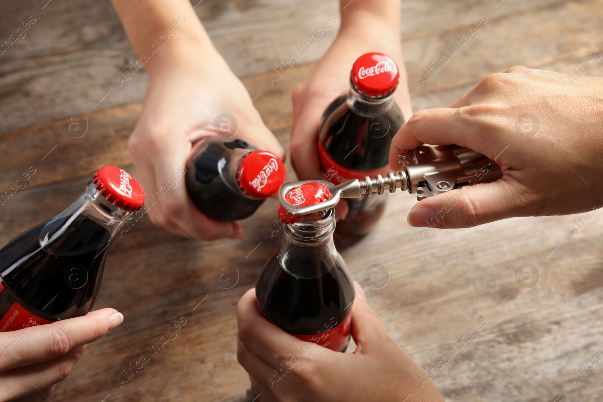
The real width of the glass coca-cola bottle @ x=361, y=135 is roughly 0.050 m.
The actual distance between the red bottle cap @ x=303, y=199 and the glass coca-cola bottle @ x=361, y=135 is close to 0.108 m.
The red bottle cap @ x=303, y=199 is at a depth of 0.336 m.
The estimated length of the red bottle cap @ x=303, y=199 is 0.031 m.
